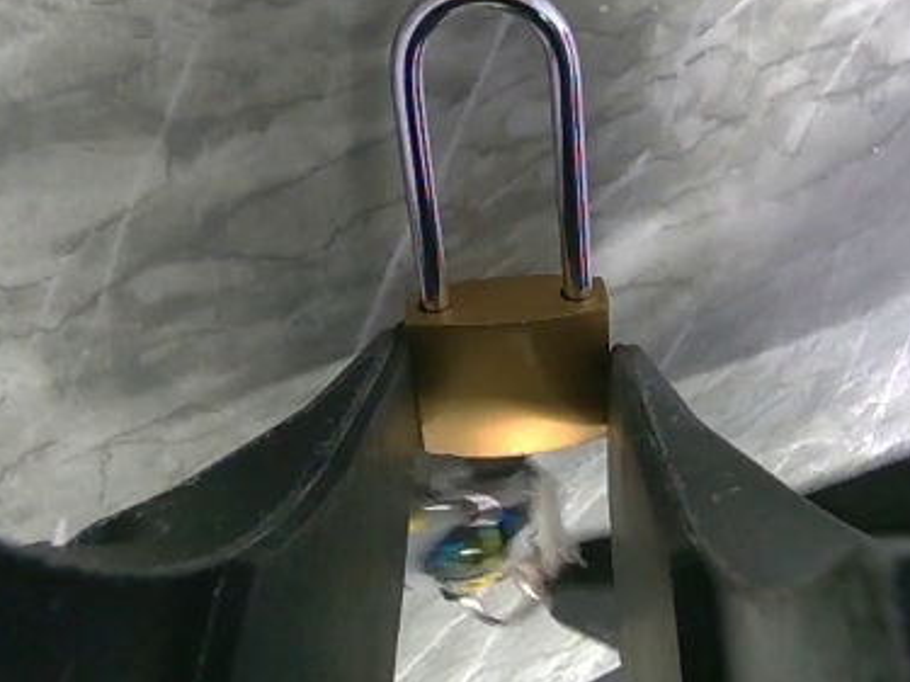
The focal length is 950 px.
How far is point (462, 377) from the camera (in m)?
0.14
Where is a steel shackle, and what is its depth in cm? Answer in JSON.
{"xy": [520, 1], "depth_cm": 11.8}
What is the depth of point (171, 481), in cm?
14.9
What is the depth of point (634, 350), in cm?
13.7
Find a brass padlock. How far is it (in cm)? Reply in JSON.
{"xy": [508, 353], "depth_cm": 13.8}
